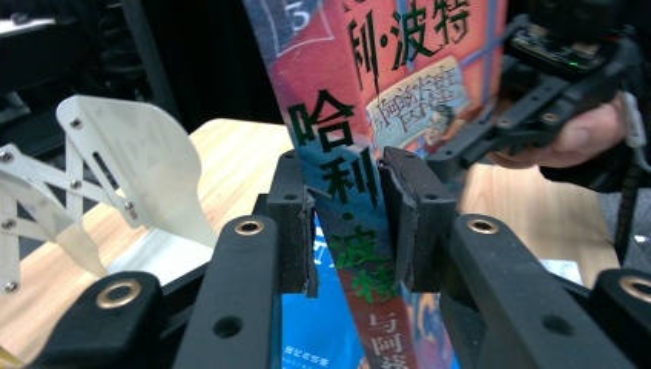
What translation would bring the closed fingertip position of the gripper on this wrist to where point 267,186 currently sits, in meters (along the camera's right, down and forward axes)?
(-0.088, 0.001, 0.340)

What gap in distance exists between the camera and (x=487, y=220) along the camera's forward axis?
0.076 meters

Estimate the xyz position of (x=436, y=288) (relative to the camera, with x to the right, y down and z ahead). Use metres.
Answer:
(0.030, 0.028, 0.089)

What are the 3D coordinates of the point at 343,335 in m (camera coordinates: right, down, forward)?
(0.013, 0.117, 0.257)

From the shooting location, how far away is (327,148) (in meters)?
0.085

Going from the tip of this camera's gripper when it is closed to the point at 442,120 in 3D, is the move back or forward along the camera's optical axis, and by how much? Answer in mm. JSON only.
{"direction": "forward", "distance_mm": 58}

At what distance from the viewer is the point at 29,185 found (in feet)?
0.941

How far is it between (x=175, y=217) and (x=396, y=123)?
301mm

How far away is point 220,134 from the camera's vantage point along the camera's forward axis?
58.5 cm

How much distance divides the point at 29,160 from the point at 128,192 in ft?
0.306

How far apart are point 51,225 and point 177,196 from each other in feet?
0.361

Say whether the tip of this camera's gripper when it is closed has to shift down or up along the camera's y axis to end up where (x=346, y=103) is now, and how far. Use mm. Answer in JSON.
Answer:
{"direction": "up", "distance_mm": 21}

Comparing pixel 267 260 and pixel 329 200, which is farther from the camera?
pixel 329 200

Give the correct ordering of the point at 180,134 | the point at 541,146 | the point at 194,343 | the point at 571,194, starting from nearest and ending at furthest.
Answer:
the point at 194,343 → the point at 541,146 → the point at 180,134 → the point at 571,194

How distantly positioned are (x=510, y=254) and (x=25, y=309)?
0.441 m

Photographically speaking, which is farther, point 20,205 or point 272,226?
point 20,205

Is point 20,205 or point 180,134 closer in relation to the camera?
point 180,134

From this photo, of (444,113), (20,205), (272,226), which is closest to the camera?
(272,226)

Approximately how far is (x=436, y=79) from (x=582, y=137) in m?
0.112

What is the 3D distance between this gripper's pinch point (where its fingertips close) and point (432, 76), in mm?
69

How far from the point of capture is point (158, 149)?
0.293 meters

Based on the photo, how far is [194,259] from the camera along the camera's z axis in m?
0.357

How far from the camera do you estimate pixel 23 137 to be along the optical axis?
4.336 ft

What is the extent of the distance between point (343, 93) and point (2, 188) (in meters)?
0.335

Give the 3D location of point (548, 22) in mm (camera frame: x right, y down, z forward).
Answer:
(135, -98, 199)

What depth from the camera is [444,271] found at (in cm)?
8.0

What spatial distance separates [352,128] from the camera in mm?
83
